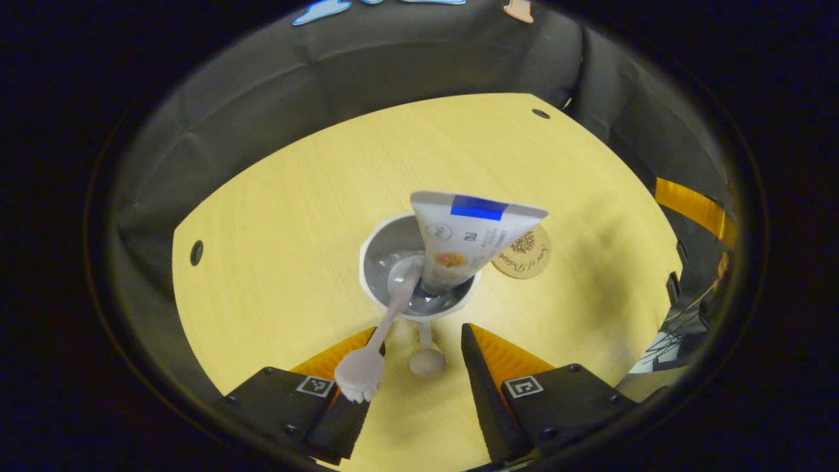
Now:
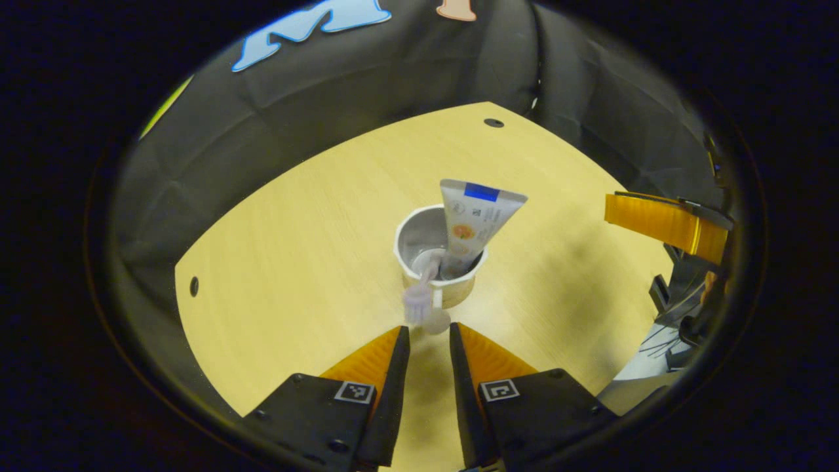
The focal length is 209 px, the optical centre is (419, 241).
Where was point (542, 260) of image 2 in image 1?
[578, 244]
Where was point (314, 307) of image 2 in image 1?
[335, 277]
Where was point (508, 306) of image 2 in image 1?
[550, 287]
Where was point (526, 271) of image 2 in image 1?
[565, 253]
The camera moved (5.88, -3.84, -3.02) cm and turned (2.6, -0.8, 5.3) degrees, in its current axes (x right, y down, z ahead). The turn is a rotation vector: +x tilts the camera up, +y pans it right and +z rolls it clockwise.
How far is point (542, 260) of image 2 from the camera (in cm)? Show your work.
In image 1: (578, 244)
Lens distortion: too large to triangulate
Estimated depth ~ 28.2 cm
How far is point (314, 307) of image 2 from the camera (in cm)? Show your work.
In image 1: (335, 277)
Lens distortion: too large to triangulate
Estimated depth ~ 26.3 cm
